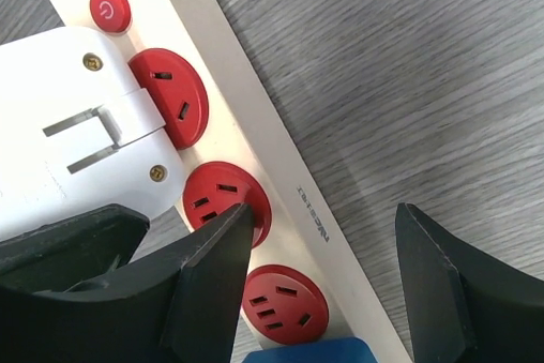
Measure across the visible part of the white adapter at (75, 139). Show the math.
True size ≈ 5.6 cm
Edges: (60, 28), (86, 210)
Apparent size = sqrt((86 - 60)^2 + (210 - 28)^2) = 184 px
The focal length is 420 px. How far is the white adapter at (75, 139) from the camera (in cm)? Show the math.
Depth = focal length * true size / apparent size = 420 * 5.6 / 184 = 12.8 cm
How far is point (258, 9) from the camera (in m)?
0.16
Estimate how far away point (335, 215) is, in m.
0.18
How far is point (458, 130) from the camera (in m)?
0.15
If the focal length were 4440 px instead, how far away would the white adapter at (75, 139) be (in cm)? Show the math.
Depth = focal length * true size / apparent size = 4440 * 5.6 / 184 = 135.1 cm
